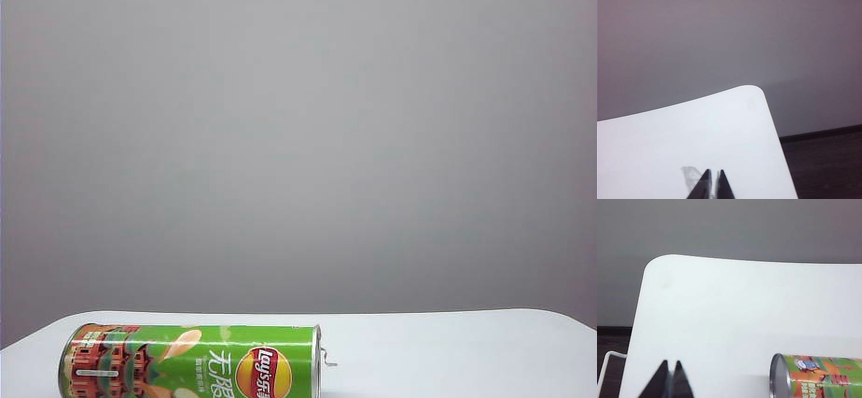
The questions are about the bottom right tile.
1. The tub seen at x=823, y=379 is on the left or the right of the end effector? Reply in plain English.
To line up with the tub seen at x=823, y=379, the gripper must shift right.
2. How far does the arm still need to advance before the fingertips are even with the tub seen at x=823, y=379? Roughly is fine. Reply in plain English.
In the gripper's forward direction, the gap from the tips to the tub seen at x=823, y=379 measures 10 centimeters.
